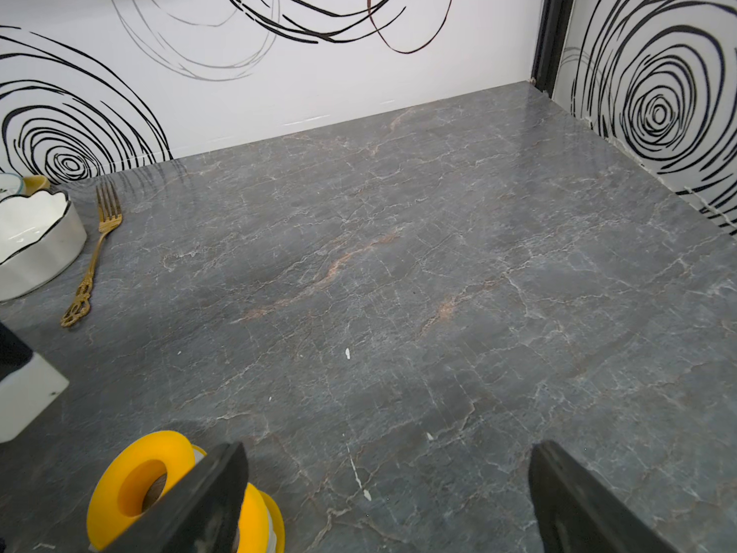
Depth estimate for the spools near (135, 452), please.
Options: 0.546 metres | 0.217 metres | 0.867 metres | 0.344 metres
0.217 metres
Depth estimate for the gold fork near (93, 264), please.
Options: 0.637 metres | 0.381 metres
0.381 metres
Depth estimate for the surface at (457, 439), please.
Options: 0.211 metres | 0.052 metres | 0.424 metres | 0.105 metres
0.211 metres
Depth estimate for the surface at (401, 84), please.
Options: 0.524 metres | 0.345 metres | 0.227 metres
0.524 metres
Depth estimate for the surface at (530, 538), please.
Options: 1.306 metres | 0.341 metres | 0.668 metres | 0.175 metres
0.175 metres
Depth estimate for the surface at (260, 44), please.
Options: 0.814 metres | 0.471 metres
0.471 metres
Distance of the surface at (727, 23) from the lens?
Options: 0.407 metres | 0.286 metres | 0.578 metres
0.286 metres
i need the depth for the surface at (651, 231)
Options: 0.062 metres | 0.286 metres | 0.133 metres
0.286 metres
